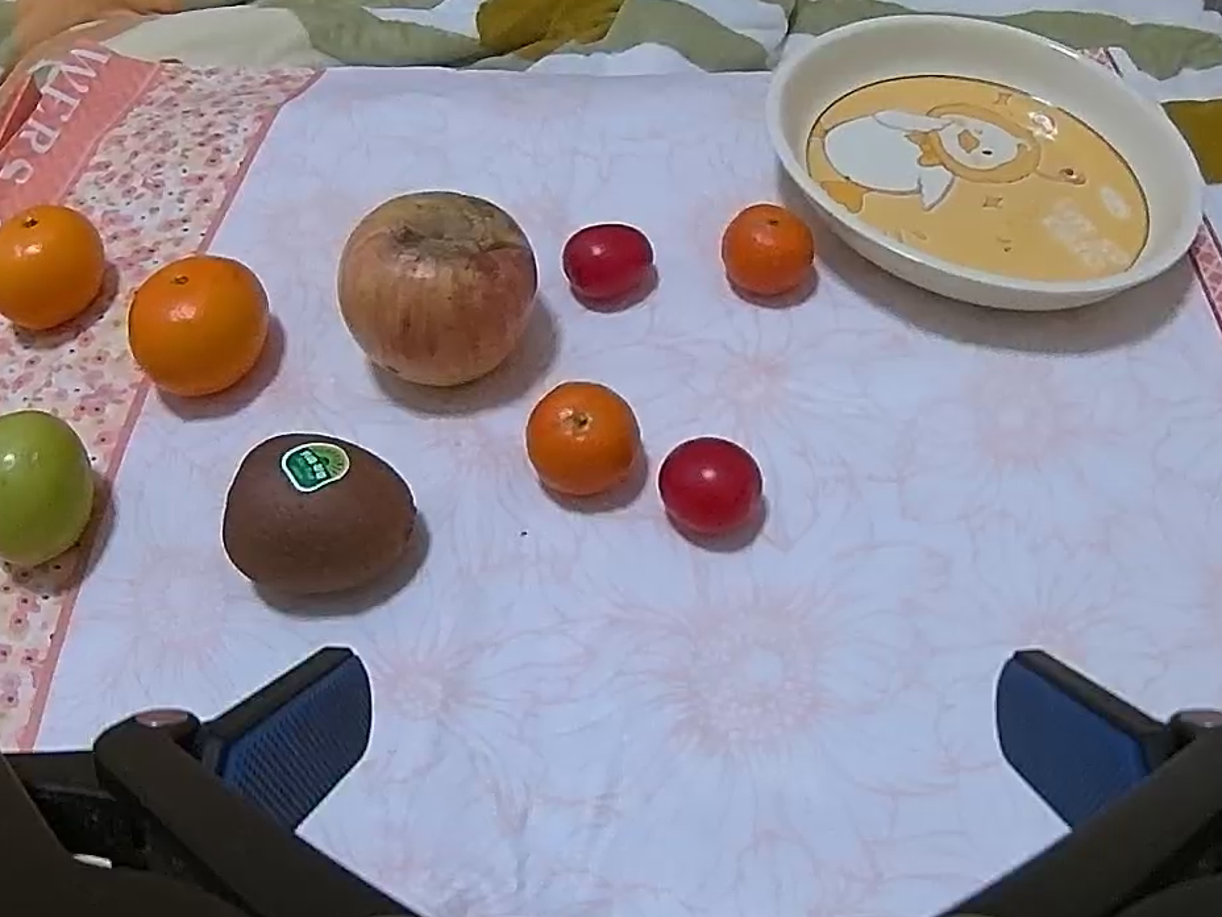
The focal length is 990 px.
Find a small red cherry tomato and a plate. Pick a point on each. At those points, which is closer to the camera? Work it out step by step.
Small red cherry tomato: at (610, 254), depth ≈ 37.4 cm
Plate: at (990, 165), depth ≈ 43.6 cm
Depths: 37.4 < 43.6
Answer: small red cherry tomato
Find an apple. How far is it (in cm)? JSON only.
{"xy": [24, 480], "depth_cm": 28.5}
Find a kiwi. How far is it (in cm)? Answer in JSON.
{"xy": [318, 515], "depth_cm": 28.7}
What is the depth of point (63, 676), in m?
0.29
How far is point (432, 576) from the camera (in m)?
0.32
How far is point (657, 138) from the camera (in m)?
0.45
